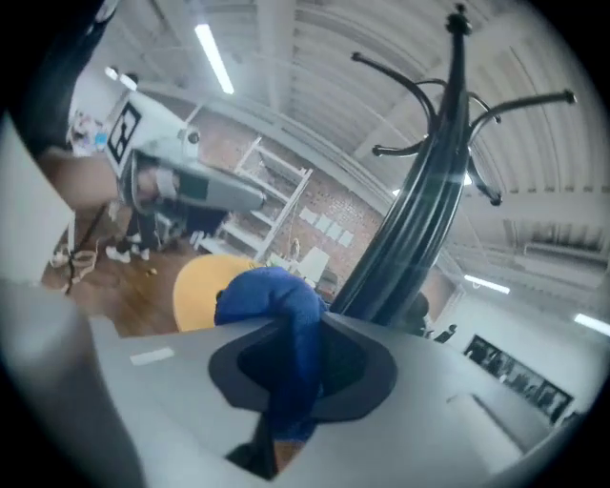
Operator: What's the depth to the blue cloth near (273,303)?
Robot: ~0.08 m
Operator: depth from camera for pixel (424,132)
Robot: ~1.19 m
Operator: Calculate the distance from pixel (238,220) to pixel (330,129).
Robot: ~2.44 m
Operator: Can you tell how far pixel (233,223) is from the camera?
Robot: ~2.41 m
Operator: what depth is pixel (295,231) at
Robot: ~2.75 m
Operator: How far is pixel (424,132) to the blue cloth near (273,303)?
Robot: ~2.27 m
